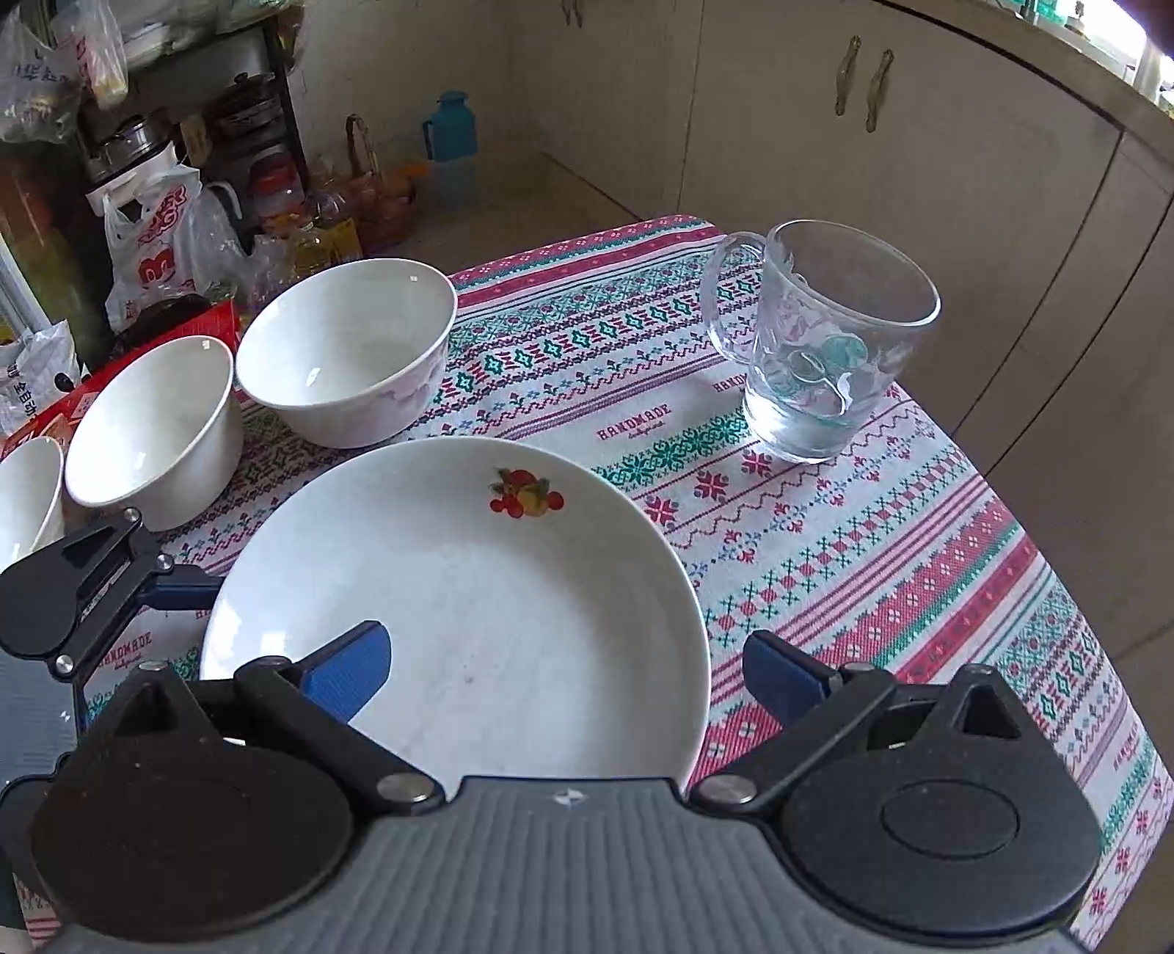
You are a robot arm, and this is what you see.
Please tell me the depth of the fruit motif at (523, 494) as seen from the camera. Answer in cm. About 22.1 cm from the camera.
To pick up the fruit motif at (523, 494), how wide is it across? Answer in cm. I'd say 1.8 cm.
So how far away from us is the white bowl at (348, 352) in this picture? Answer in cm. Depth: 27.7 cm.
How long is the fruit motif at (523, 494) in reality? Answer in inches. It's about 1.1 in long.
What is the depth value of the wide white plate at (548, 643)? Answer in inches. It's roughly 8.1 in from the lens.
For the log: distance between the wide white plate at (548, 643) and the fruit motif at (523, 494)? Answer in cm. About 6.0 cm apart.
